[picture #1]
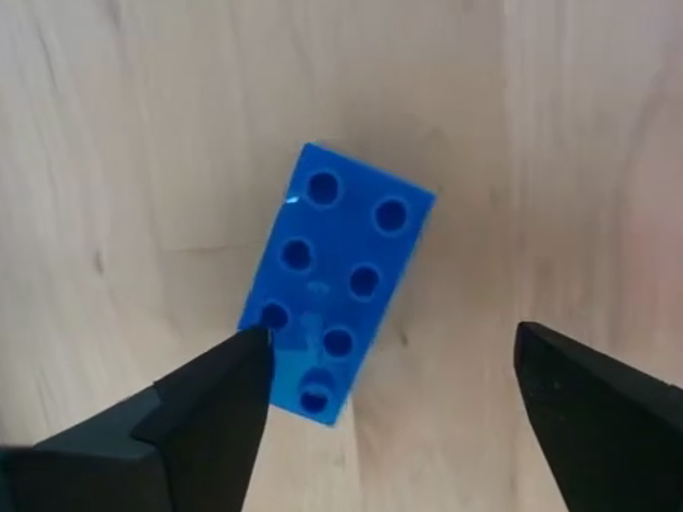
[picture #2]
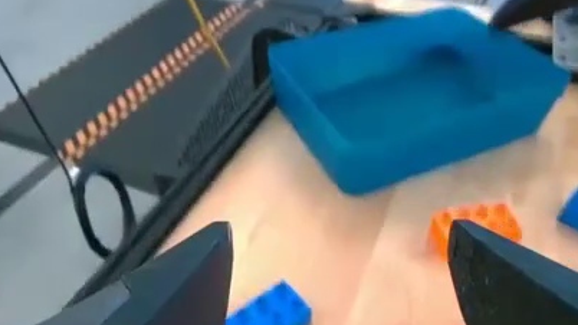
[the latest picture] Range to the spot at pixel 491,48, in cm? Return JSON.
{"estimate_cm": 52.5}
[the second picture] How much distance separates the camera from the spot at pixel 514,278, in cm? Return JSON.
{"estimate_cm": 7.7}
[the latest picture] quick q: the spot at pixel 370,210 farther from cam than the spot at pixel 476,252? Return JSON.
{"estimate": true}
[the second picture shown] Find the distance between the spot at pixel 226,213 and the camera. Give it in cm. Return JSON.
{"estimate_cm": 40.4}
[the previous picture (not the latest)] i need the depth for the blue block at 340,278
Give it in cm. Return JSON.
{"estimate_cm": 10.8}
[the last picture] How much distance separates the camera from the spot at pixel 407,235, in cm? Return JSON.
{"estimate_cm": 38.3}
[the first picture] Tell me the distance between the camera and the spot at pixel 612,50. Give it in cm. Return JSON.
{"estimate_cm": 11.3}
